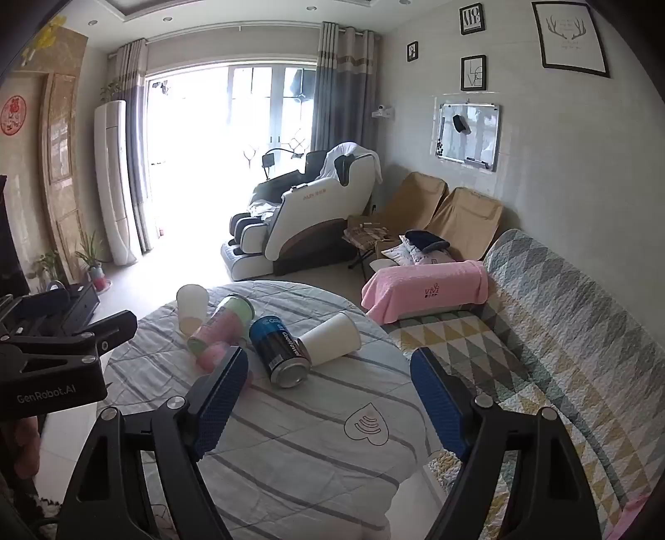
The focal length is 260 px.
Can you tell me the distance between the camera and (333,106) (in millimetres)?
2198

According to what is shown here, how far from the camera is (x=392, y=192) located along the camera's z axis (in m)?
2.363

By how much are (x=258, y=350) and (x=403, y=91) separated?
253.5 cm

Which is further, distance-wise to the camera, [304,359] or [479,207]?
[479,207]

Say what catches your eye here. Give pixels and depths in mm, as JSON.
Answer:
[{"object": "pink towel", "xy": [424, 287], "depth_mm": 997}, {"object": "patterned quilt", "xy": [540, 353], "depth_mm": 759}]

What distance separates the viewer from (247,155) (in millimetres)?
2512

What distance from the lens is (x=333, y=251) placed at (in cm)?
220.2

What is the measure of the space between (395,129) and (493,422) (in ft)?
8.672

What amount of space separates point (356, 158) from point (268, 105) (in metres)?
1.350

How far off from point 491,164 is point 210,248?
255.9 cm

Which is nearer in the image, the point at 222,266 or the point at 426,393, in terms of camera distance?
the point at 426,393

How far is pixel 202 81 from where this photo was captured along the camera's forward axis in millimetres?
1978

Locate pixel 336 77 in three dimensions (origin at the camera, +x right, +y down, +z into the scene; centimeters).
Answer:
(8.8, -217.1, 203.6)

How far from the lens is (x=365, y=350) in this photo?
1.443 ft

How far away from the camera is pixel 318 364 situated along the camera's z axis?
39.6 cm

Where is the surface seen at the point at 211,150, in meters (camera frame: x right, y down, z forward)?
(-1.351, -1.566, 2.466)

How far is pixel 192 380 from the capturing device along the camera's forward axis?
0.353 meters

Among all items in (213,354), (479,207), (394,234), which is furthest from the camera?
(394,234)
